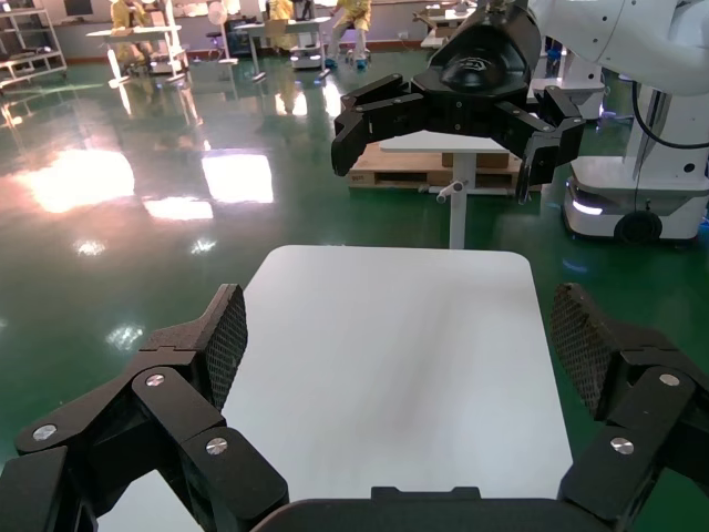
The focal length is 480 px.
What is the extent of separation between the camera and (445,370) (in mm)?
719

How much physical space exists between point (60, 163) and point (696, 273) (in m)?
3.611

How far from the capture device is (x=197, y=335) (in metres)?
0.127

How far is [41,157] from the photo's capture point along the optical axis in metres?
3.292

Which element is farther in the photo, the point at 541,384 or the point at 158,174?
the point at 158,174

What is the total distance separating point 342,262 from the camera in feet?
3.146

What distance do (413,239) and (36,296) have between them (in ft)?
5.323

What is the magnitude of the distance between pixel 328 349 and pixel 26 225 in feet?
7.966

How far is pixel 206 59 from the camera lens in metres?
5.544

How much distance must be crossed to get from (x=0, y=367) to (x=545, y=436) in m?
1.777

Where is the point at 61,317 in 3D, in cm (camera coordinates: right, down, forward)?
(-113.0, 19.9, 185.8)

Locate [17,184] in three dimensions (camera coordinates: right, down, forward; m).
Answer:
(-2.058, -0.497, 2.947)

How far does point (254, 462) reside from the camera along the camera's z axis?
0.084 meters

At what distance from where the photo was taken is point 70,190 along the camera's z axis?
284.8 centimetres

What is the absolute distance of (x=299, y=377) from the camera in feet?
2.286

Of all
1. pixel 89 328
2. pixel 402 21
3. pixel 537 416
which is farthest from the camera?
pixel 402 21

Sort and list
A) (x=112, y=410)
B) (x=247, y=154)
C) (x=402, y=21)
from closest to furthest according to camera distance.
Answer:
(x=112, y=410) → (x=247, y=154) → (x=402, y=21)

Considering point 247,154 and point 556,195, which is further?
point 247,154

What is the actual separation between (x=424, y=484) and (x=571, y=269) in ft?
4.887

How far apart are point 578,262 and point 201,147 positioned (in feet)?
8.512

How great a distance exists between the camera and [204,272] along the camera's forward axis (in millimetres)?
2093

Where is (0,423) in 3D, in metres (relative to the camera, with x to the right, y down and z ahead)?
(-1.067, 0.476, 1.446)
